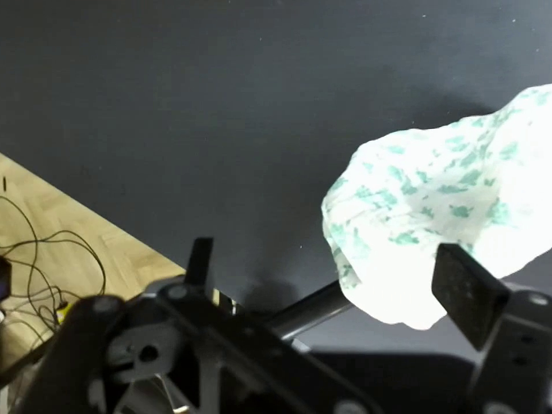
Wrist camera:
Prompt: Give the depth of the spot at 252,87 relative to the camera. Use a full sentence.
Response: The spot at 252,87 has a depth from the camera of 44.1 cm.

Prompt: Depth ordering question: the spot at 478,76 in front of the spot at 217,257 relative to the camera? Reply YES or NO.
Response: YES

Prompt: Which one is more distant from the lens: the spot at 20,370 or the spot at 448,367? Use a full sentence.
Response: Of the spot at 20,370 and the spot at 448,367, the one farther from the camera is the spot at 20,370.

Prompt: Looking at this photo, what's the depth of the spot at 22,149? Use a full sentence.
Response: The distance between the lens and the spot at 22,149 is 61.8 cm.

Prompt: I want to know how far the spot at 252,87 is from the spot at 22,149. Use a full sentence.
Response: The vector from the spot at 252,87 to the spot at 22,149 has a length of 40.5 cm.

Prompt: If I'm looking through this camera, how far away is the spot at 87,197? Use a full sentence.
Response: Seen from the camera, the spot at 87,197 lies at a depth of 60.0 cm.

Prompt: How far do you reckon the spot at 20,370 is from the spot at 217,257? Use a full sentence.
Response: The real-world distance between the spot at 20,370 and the spot at 217,257 is approximately 144.3 cm.

